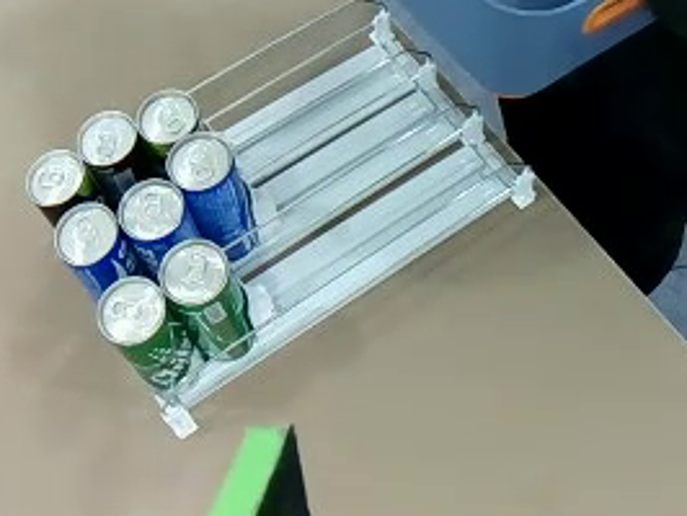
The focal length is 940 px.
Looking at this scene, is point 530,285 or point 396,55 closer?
point 530,285

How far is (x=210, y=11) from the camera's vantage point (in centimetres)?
95.4

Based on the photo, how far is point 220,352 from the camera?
2.483ft

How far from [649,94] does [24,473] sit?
2.075ft

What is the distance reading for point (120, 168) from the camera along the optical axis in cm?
74.6

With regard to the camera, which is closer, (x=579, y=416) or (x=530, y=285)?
(x=579, y=416)

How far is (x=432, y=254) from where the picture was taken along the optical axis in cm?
81.6

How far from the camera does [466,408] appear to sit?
754mm

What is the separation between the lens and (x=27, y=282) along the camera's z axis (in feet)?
2.760

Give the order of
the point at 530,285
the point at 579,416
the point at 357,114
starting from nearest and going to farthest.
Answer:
1. the point at 579,416
2. the point at 530,285
3. the point at 357,114

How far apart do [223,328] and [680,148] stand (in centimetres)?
42.8

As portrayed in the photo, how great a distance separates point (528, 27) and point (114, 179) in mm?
384

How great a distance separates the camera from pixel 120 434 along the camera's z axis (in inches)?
30.46

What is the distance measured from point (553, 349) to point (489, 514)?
153 millimetres

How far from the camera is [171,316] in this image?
679 mm

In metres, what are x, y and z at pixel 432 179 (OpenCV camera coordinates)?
(0.081, -0.072, 0.843)

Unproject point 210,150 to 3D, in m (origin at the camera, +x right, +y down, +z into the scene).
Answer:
(-0.105, -0.082, 0.719)

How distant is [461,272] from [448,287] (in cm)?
1.9

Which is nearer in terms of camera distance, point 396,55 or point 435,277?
point 435,277

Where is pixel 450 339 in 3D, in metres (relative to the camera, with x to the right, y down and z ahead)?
(0.089, 0.069, 0.781)

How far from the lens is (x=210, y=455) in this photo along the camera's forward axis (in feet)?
2.491

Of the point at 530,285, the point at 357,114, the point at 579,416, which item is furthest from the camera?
the point at 357,114

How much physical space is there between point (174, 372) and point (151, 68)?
350 millimetres
